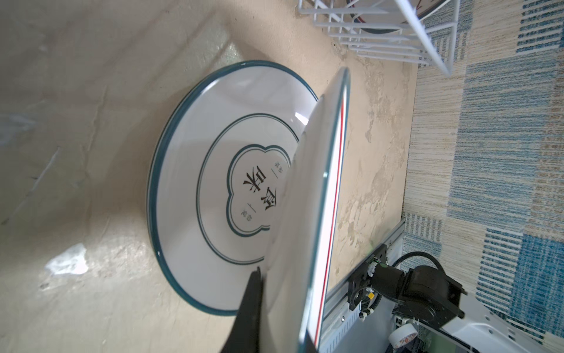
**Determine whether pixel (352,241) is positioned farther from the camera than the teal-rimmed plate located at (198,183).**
yes

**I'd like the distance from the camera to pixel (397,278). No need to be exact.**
Seen from the camera, pixel (397,278) lies at a depth of 0.40 meters.

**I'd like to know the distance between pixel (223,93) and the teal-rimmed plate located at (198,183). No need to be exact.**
Measured point to point, pixel (223,93) and the teal-rimmed plate located at (198,183) are 0.06 meters apart.

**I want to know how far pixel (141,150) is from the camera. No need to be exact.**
In camera coordinates, pixel (141,150) has a depth of 0.13 meters.

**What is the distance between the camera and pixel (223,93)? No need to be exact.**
Pixel (223,93) lies at roughly 0.14 meters from the camera.

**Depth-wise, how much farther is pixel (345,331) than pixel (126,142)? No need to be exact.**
Behind pixel (126,142), at a greater camera distance, sits pixel (345,331), by 0.28 meters.

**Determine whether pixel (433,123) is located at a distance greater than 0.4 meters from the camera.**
yes

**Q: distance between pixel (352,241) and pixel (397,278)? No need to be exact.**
The straight-line distance between pixel (352,241) and pixel (397,278) is 0.13 meters.

